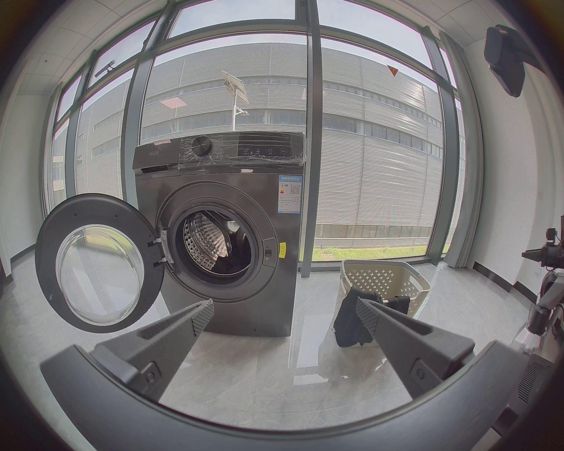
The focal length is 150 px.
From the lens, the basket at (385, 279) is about 68.6 centimeters away.
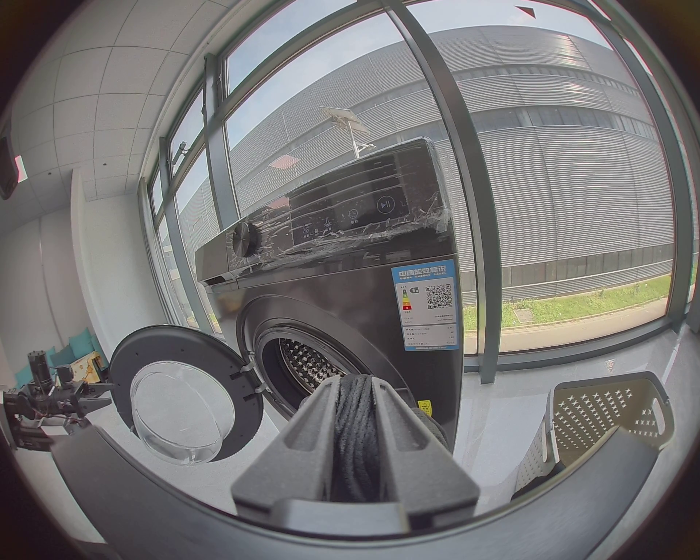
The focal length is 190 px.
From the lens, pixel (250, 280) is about 32.5 centimeters away.
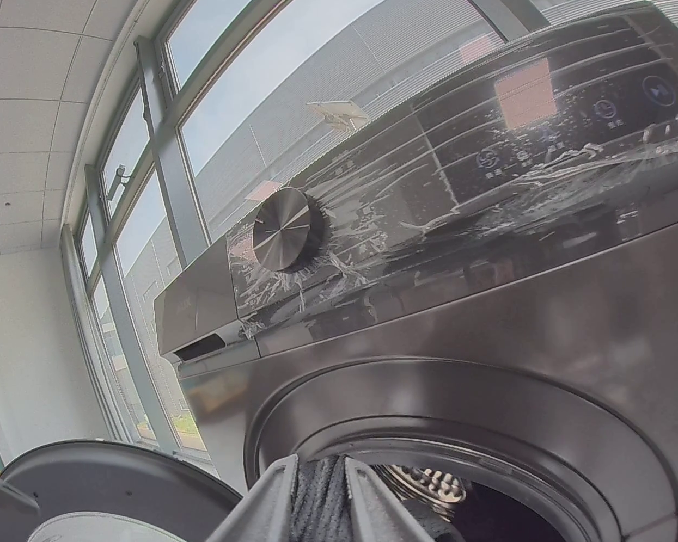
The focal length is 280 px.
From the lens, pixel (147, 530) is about 19.5 centimeters away.
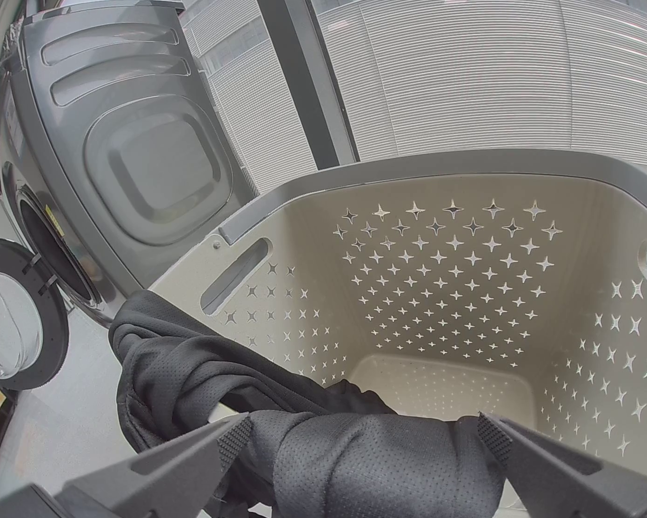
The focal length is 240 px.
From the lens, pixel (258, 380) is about 13.8 centimeters away.
